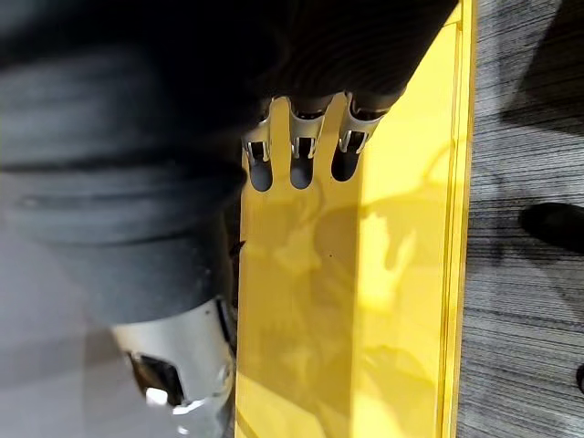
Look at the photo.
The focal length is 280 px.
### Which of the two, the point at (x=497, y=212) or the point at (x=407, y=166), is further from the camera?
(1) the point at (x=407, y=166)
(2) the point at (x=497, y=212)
(2)

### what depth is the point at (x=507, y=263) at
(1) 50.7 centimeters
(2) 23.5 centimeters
(1)

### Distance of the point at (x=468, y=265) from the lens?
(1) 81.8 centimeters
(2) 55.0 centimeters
(2)

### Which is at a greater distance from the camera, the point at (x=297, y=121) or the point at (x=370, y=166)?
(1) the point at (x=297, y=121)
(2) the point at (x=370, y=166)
(2)

